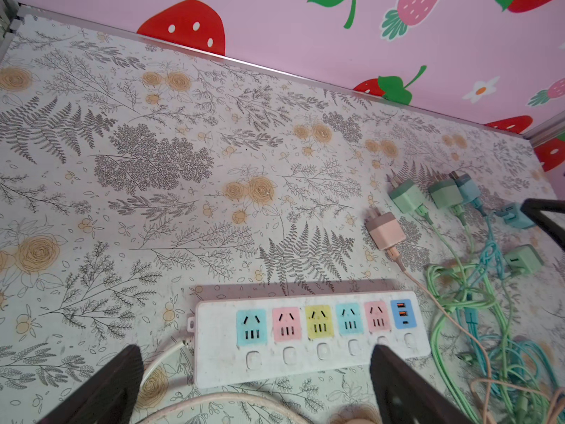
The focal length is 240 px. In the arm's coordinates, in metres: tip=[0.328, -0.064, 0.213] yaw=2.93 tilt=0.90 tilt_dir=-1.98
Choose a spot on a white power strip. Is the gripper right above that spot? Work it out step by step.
White power strip: at (269, 337)
Spot straight below the gripper: (215, 344)
Offset right in the image ≈ 0.059 m
Offset up in the image ≈ 0.006 m
Image right, in the arm's axes = (cos(yaw), sin(yaw)) = (cos(2.93), sin(2.93)) = (-0.978, 0.210)
Image up, in the arm's axes = (-sin(yaw), cos(yaw)) = (-0.210, -0.978)
Move = offset right · image right + offset up · image up = 0.059 · (-0.978, 0.210) + 0.006 · (-0.210, -0.978) = (-0.059, 0.007) m
Goal = tip + move = (0.328, -0.064) + (-0.059, 0.007) = (0.269, -0.057) m
Distance to move = √((-0.059)² + 0.007²) = 0.059 m
Lined up (within 0.02 m)? 0.059 ≥ 0.02, so no
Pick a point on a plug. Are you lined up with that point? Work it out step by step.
Plug: at (384, 228)
Spot straight below the gripper: (215, 344)
Offset right in the image ≈ 0.251 m
Offset up in the image ≈ 0.147 m
Image right, in the arm's axes = (cos(yaw), sin(yaw)) = (cos(2.93), sin(2.93)) = (-0.978, 0.210)
Image up, in the arm's axes = (-sin(yaw), cos(yaw)) = (-0.210, -0.978)
Move = offset right · image right + offset up · image up = 0.251 · (-0.978, 0.210) + 0.147 · (-0.210, -0.978) = (-0.276, -0.091) m
Goal = tip + move = (0.328, -0.064) + (-0.276, -0.091) = (0.052, -0.155) m
Distance to move = √((-0.276)² + (-0.091)²) = 0.291 m
Lined up (within 0.02 m)? 0.291 ≥ 0.02, so no
